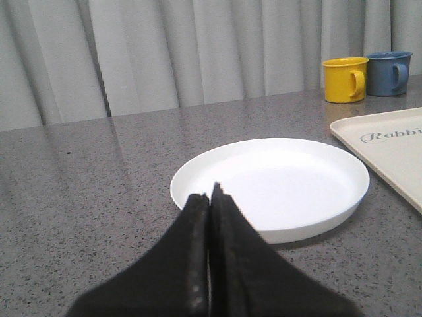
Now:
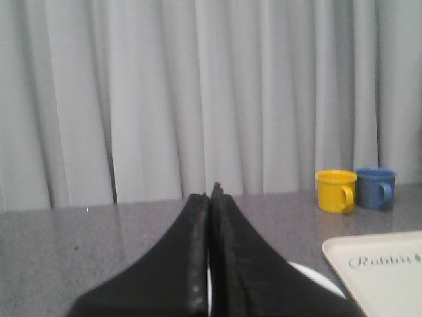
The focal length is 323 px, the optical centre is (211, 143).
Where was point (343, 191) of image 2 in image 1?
[352, 74]
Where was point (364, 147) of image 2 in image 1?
[376, 34]
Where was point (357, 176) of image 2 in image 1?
[368, 59]
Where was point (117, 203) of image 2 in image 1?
[110, 116]
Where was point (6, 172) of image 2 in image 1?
out of view
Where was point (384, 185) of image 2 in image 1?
[399, 65]
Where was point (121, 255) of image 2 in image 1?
[116, 154]
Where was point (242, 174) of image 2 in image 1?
[241, 76]
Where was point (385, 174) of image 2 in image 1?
[399, 54]
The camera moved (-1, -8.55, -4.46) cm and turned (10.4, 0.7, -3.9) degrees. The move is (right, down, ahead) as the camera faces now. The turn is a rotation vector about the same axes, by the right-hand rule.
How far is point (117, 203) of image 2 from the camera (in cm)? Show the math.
In image 1: (110, 116)
Lens distortion: small
Without the rotation = (110, 116) rotated by (-10.4, -0.7, 3.9) degrees = (106, 168)
Parallax in y = 168 - 203 = -35 px
Pixels from centre = 168 - 143 = 25 px
Depth = (focal length · move down - pixels from centre · move ahead) / parallax = (323 · (-8.55) - 25 · (-4.46)) / (-35) = (-2761.65 - (-111.5)) / (-35) = -2650.15 / (-35) = 75.7 cm
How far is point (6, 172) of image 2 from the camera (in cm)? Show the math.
In image 1: out of view, so can't triangulate
Depth ≈ 73.0 cm
